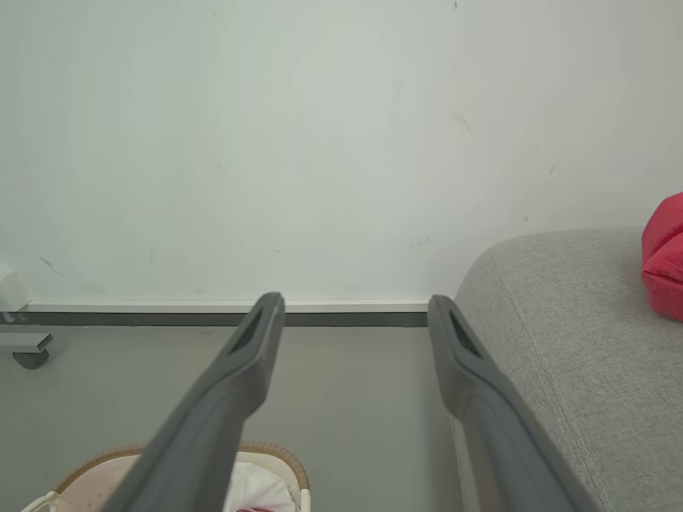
**Which of the point at (649, 289) and the point at (518, 493) is the camera farther from?
a: the point at (518, 493) b: the point at (649, 289)**
b

**The point at (21, 190) or the point at (634, 462): which one is farther away from the camera?
a: the point at (634, 462) b: the point at (21, 190)**
b

**Could you estimate how far the point at (27, 324) is from the camera?
a: 92 centimetres b: 143 centimetres**
a

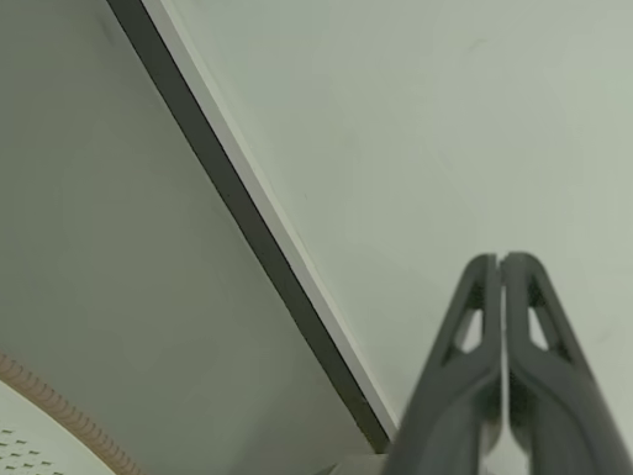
**Which of the point at (175, 457) and the point at (27, 310) is the camera farther from?
a: the point at (175, 457) b: the point at (27, 310)**
a

**Could you estimate how far the point at (420, 22) is from the camera?
a: 94 centimetres b: 61 centimetres c: 224 centimetres d: 145 centimetres**
b

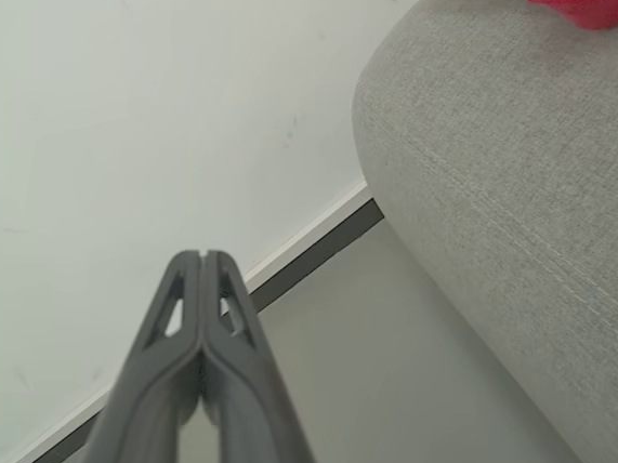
**Which of the point at (488, 454) and the point at (578, 291) is the camera farther from?
a: the point at (578, 291) b: the point at (488, 454)**
b

**Could you estimate how far the point at (69, 188) is from the camera?
a: 65 centimetres b: 102 centimetres**
a

